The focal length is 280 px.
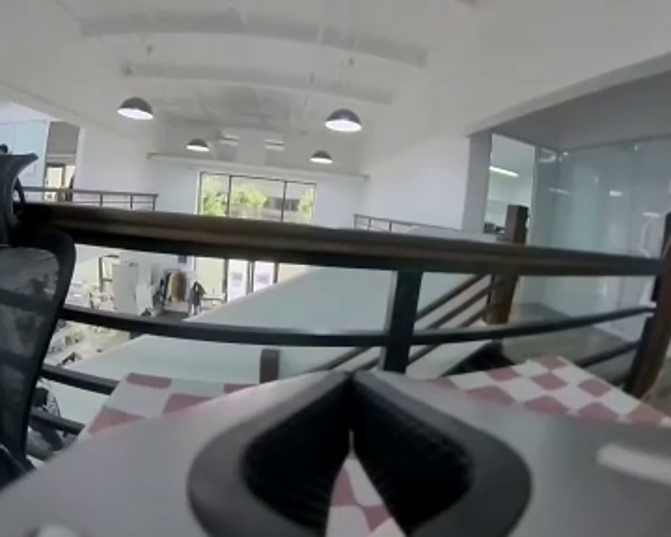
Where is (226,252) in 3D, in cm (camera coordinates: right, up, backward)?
(-20.2, 2.7, -50.3)

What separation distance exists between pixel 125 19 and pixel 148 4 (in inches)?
19.39

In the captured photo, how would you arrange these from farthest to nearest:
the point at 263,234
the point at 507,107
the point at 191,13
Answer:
the point at 191,13 → the point at 507,107 → the point at 263,234

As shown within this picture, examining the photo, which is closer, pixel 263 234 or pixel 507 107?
pixel 263 234

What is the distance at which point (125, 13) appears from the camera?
2261mm

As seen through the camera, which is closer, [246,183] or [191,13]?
[191,13]

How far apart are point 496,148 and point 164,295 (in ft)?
20.20

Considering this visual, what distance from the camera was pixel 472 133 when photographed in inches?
112.96

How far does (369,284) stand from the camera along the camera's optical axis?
207.1 cm

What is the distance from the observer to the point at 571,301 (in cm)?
303.5

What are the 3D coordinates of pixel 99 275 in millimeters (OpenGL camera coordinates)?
(-4270, -224, -4298)

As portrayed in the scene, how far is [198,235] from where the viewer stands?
0.48 metres

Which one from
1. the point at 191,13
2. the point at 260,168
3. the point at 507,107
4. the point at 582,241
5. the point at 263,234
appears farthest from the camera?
the point at 260,168

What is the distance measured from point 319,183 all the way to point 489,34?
11.420 feet

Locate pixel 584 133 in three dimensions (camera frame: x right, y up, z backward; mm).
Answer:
(2971, 1525, -2436)

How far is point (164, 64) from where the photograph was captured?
333.0cm

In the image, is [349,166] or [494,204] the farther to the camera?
[349,166]

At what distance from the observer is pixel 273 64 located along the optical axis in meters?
3.49

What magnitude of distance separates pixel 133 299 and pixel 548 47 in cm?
666.9

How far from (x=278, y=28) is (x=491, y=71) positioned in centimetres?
266.8

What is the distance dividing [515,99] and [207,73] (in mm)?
4285

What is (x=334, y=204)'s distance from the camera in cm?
498.0

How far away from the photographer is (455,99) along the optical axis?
277.8 cm
